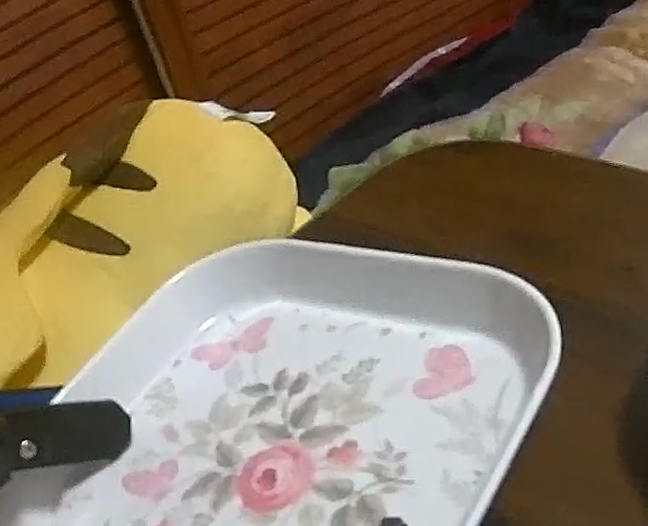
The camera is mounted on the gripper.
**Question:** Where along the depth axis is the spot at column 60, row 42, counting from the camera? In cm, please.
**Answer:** Looks like 66.4 cm.

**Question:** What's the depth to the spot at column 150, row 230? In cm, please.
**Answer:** Approximately 57.8 cm.

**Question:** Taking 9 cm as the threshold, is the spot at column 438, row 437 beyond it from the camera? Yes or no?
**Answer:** yes

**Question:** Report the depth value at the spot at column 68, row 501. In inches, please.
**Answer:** The camera is 7.8 in from the spot at column 68, row 501.

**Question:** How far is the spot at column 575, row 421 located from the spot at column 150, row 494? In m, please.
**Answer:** The distance is about 0.118 m.

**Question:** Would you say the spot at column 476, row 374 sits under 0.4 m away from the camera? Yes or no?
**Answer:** yes

